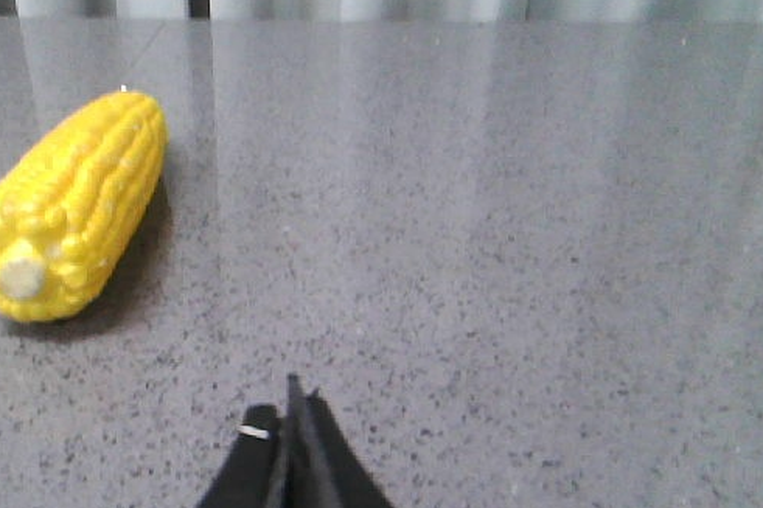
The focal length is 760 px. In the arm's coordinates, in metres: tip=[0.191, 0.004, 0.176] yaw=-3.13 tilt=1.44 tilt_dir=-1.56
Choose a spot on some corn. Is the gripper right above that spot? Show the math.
Corn: pixel (52, 230)
Going straight down, the gripper lands: below the image
Offset right in the image ≈ -0.076 m
Offset up in the image ≈ 0.129 m
Image right, in the arm's axes = (cos(yaw), sin(yaw)) = (cos(-3.13), sin(-3.13)) = (-1.000, -0.012)
Image up, in the arm's axes = (-sin(yaw), cos(yaw)) = (0.012, -1.000)
Move = offset right × image right + offset up × image up = -0.076 × (-1.000, -0.012) + 0.129 × (0.012, -1.000) = (0.078, -0.128) m
Target = tip + move = (0.191, 0.004) + (0.078, -0.128) = (0.269, -0.124) m
Length of the move = √(0.078² + (-0.128)²) = 0.150 m
Lined up (within 0.02 m)? 0.150 ≥ 0.02, so no
